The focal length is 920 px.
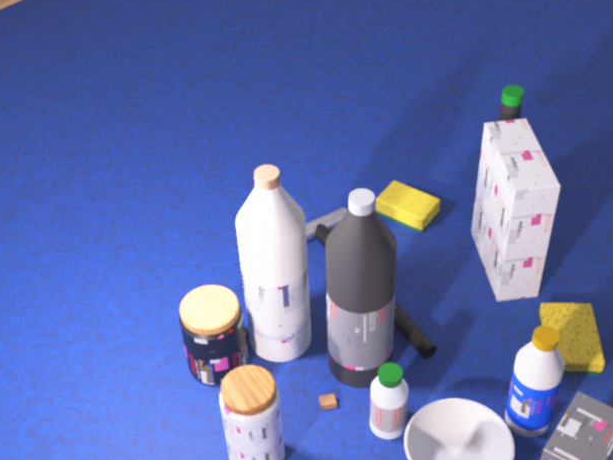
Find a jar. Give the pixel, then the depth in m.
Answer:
(213,333), 1.186 m

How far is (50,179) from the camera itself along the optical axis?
5.224 ft

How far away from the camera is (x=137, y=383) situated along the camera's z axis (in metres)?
1.27

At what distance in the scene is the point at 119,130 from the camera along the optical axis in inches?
66.33

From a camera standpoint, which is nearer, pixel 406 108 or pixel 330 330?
pixel 330 330

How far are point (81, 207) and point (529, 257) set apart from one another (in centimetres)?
73.9

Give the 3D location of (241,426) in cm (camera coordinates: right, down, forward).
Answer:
(-7.6, 22.9, 106.7)

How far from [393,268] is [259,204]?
18.2 cm

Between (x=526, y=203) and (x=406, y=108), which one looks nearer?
(x=526, y=203)

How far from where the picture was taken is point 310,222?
1.45 meters

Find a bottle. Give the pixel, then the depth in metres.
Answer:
(360, 293), 1.117 metres

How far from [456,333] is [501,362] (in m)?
0.08

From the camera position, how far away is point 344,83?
1768 mm

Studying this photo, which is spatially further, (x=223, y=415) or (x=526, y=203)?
(x=526, y=203)

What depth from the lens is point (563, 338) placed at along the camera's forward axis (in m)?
1.27

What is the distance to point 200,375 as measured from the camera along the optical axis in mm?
1251

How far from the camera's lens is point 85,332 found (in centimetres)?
133.9

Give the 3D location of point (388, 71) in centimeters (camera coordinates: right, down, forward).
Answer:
(16.1, -31.1, 179.2)

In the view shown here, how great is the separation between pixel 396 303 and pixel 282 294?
0.711ft
